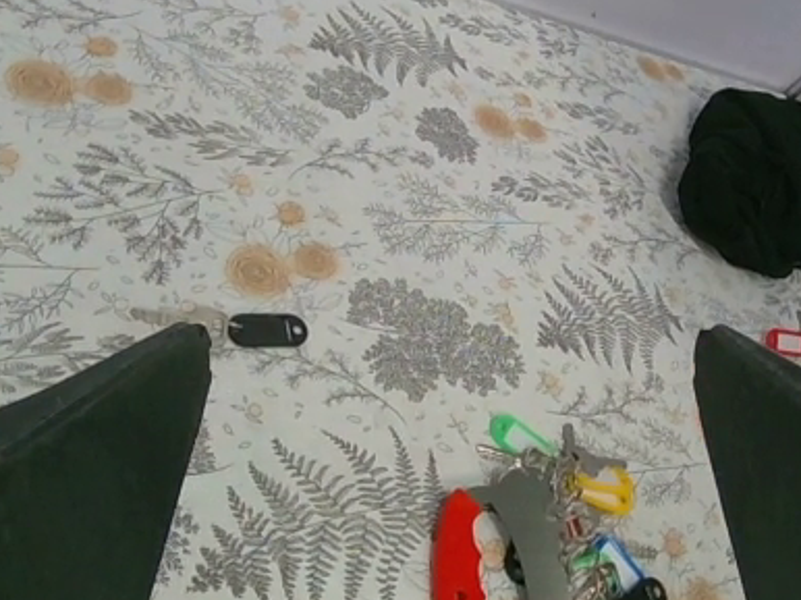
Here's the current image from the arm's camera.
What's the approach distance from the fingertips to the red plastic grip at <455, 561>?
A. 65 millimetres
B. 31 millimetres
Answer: A
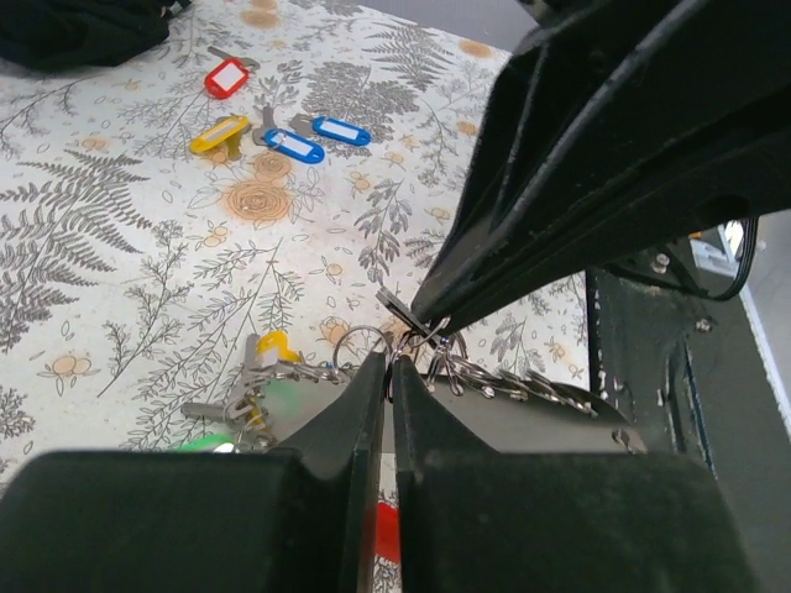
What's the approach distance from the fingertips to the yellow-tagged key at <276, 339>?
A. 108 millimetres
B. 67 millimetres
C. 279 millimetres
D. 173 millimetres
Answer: B
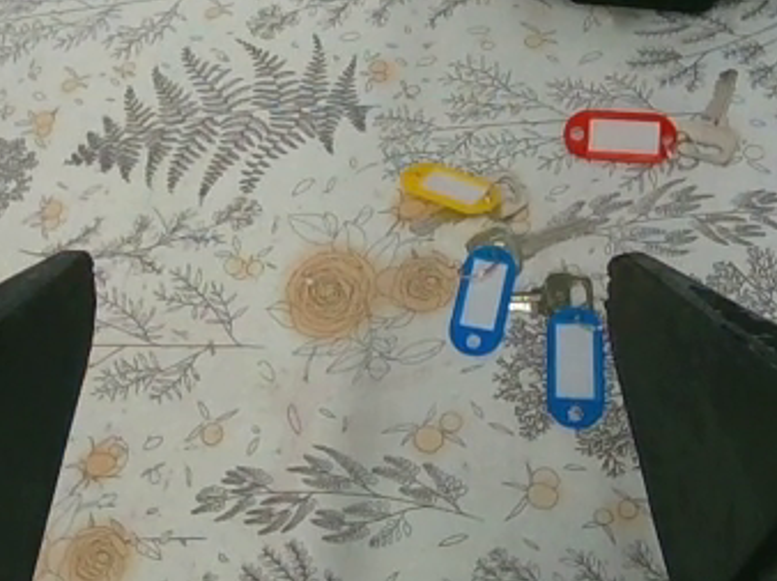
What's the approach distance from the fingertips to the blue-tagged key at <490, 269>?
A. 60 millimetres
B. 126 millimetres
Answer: B
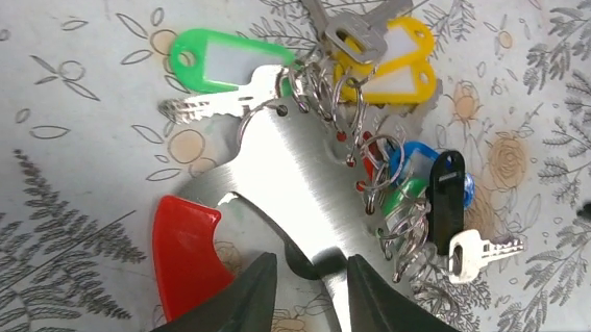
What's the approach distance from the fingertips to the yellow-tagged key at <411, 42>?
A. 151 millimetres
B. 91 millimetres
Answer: B
